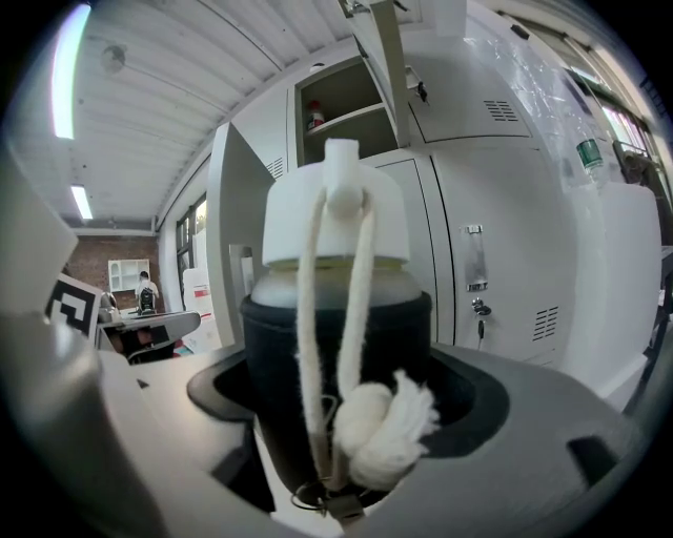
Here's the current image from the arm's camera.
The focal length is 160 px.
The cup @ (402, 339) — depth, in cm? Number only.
5.9

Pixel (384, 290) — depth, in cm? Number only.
6.7

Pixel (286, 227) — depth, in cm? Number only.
7.0

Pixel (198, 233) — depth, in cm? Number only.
213.8

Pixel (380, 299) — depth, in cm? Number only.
6.4

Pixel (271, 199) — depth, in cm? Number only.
7.7

